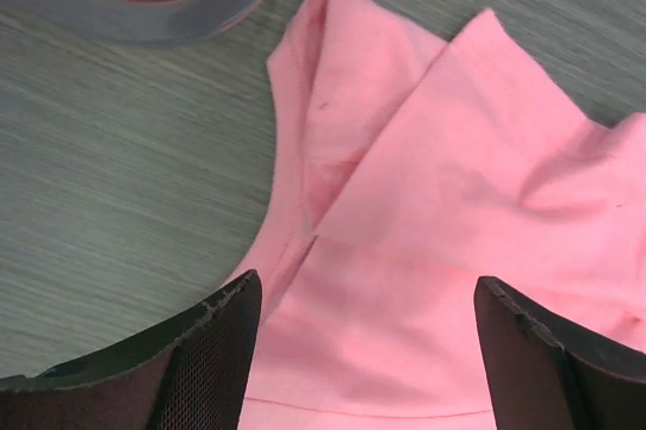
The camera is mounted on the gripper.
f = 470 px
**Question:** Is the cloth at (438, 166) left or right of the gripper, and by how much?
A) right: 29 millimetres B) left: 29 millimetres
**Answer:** A

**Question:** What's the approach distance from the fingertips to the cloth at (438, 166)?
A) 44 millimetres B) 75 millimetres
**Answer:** B

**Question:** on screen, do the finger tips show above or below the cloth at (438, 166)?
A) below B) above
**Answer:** A

